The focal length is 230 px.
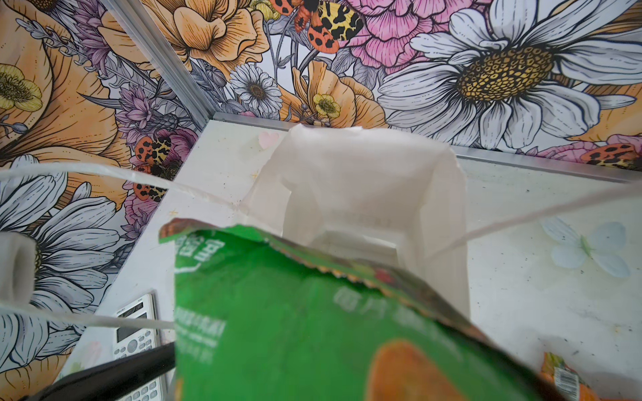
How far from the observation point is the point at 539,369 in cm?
28.9

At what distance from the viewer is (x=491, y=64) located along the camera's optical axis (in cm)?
31.2

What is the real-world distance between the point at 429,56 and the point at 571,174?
31.3 centimetres

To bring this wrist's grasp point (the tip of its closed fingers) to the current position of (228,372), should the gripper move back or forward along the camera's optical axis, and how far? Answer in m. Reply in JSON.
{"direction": "back", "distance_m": 0.033}

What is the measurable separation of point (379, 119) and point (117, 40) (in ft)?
1.721

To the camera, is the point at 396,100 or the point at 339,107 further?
the point at 339,107

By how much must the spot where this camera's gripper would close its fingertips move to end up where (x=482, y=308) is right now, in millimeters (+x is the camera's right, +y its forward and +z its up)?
(243, 230, -79)

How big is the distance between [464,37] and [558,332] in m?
0.387

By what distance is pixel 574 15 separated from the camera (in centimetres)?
24.9

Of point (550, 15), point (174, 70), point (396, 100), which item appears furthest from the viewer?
point (174, 70)

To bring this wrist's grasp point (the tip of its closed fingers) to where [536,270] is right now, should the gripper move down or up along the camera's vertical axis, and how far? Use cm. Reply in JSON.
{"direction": "down", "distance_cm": 2.9}

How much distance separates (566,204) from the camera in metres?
0.353

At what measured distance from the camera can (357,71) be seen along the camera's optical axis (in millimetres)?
388

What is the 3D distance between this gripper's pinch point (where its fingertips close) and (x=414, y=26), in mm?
383

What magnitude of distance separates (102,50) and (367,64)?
1.563 ft

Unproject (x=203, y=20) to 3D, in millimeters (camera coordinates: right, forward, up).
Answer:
(-202, 407, 326)

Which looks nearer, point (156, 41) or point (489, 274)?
point (489, 274)

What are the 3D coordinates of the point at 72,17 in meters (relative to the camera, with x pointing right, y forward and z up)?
(-0.392, 0.367, 0.299)

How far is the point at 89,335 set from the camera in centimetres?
42.1

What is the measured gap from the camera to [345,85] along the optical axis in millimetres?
421

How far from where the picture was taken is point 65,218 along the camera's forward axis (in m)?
0.409

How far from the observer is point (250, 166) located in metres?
0.506

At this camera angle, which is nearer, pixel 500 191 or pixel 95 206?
pixel 500 191

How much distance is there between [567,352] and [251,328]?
1.423 ft

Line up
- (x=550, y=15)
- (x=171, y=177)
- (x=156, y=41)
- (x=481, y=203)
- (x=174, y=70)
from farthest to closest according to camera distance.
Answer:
(x=171, y=177)
(x=174, y=70)
(x=156, y=41)
(x=481, y=203)
(x=550, y=15)

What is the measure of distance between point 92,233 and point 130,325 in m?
0.203

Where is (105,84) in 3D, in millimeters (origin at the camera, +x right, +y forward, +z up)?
(-393, 424, 228)
